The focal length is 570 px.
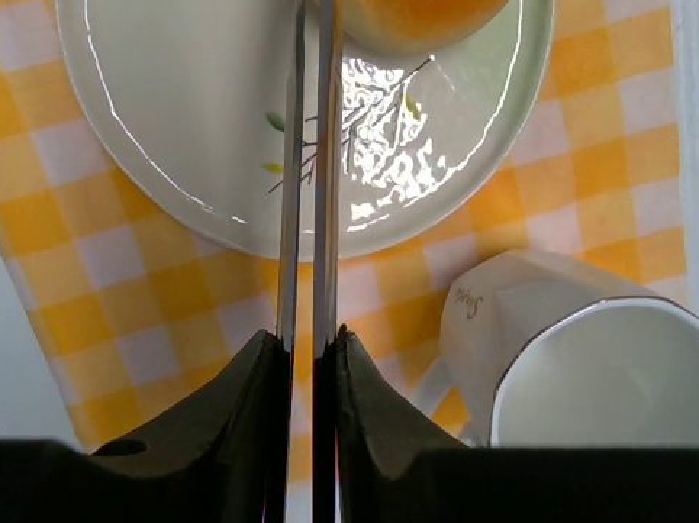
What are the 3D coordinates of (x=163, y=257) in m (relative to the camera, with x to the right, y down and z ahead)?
(-0.088, -0.002, 0.266)

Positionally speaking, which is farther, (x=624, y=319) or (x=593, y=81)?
(x=593, y=81)

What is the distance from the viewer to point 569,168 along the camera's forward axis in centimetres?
27.3

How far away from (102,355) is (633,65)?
284mm

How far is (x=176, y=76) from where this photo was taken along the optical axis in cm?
24.8

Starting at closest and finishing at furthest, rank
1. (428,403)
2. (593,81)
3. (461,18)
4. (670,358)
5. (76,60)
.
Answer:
1. (670,358)
2. (461,18)
3. (76,60)
4. (593,81)
5. (428,403)

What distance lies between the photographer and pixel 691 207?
0.290 m

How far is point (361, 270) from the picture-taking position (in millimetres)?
277

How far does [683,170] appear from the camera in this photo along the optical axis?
28.6 cm

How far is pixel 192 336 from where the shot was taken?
0.276m

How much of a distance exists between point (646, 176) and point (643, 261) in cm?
4.3

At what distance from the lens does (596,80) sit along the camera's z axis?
0.263 metres

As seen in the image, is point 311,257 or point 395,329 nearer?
point 311,257

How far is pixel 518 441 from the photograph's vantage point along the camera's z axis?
20.1 cm

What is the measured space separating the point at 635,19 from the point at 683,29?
0.033 meters

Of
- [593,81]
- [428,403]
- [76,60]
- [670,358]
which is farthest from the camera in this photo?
[428,403]

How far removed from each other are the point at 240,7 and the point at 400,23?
0.078m

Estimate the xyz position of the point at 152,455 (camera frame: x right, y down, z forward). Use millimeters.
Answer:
(-24, 24, 69)

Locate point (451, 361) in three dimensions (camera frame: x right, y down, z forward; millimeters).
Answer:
(45, 45, 252)

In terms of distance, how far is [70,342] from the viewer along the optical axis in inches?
10.72

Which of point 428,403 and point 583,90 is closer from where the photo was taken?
point 583,90

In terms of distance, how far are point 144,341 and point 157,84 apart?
12.1cm

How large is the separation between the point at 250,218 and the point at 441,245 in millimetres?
93
